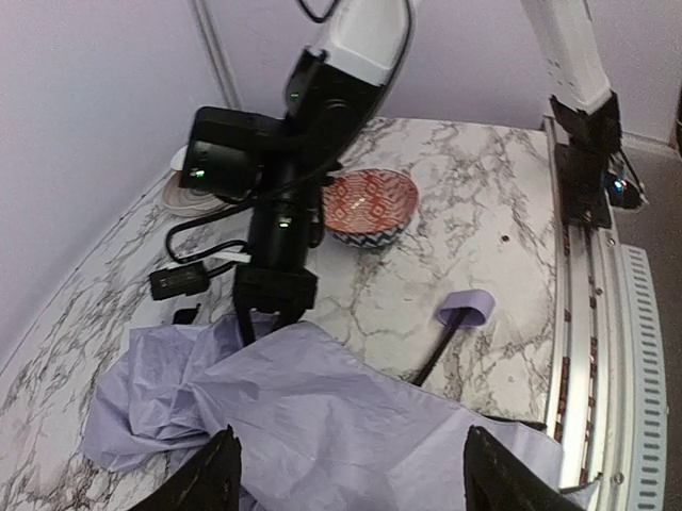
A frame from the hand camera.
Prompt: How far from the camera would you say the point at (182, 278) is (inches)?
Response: Approx. 11.1 inches

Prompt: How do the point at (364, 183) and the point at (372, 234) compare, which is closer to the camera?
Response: The point at (372, 234)

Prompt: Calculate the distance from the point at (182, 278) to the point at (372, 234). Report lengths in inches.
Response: Approx. 7.3 inches

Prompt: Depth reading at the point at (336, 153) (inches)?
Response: Approx. 10.5 inches

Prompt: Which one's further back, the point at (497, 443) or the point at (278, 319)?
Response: The point at (278, 319)

